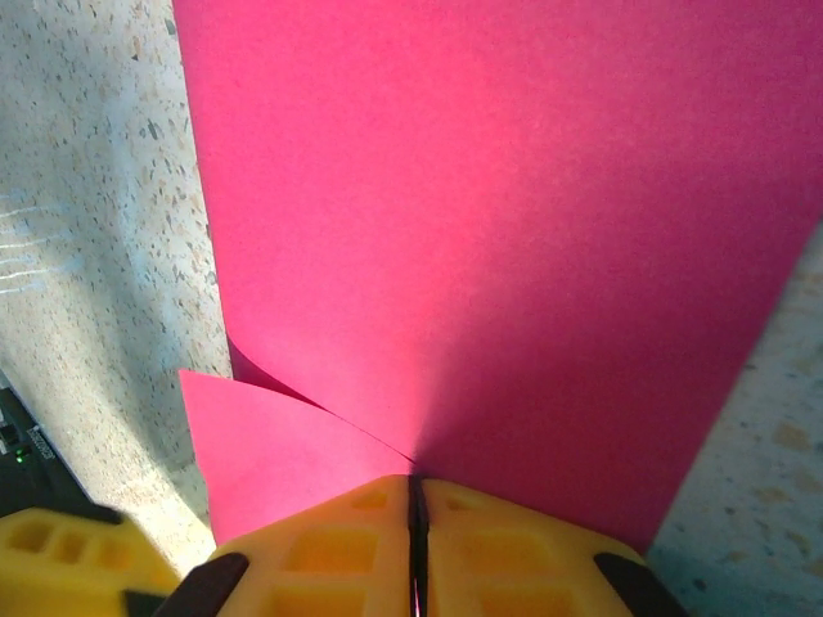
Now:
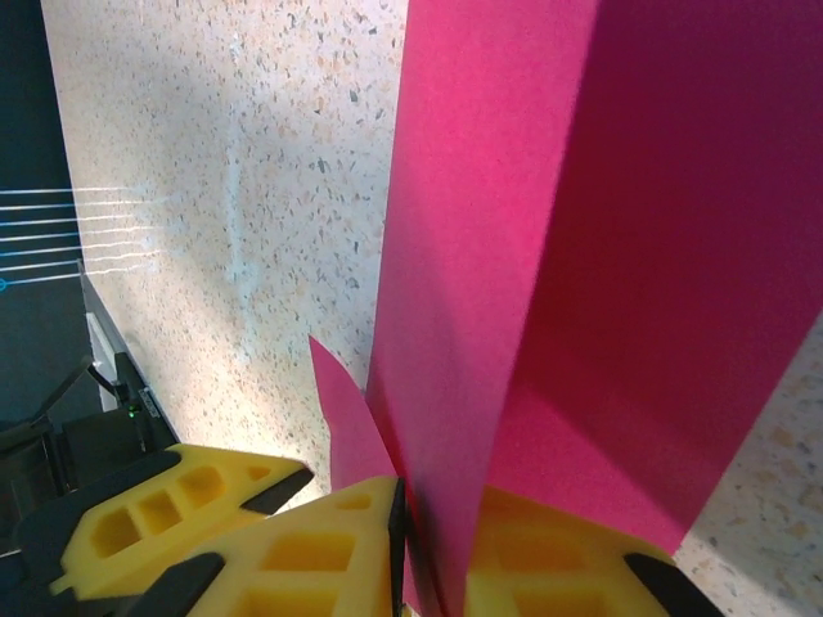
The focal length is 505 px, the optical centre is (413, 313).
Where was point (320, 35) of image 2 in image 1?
out of view
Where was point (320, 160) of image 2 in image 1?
[150, 122]
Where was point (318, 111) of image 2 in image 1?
[135, 56]
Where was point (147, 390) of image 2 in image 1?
[37, 428]
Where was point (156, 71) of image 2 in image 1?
out of view
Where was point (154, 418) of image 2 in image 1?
[49, 460]
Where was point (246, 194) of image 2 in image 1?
[83, 183]
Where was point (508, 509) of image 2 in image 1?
on the gripper
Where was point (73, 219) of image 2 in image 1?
out of view
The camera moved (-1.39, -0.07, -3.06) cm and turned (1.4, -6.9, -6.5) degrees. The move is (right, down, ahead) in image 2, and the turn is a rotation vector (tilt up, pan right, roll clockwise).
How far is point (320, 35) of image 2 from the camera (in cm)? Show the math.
Same point in image 1: out of view, so can't triangulate
Estimated depth ≈ 14.6 cm
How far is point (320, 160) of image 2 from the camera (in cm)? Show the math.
Same point in image 1: (150, 122)
Lens distortion: small
Without the rotation = (150, 122) rotated by (-1.4, 6.9, 6.5) degrees = (246, 122)
Shift in x = 246 − 320 = -74 px
Pixels from centre = 246 − 413 = -167 px
Depth = (focal length × move right − pixels from centre × move ahead) ÷ shift = (505 × (-1.39) − (-167) × (-3.06)) ÷ (-74) = (-701.95 − 511.02) ÷ (-74) = -1212.97 ÷ (-74) = 16.4 cm
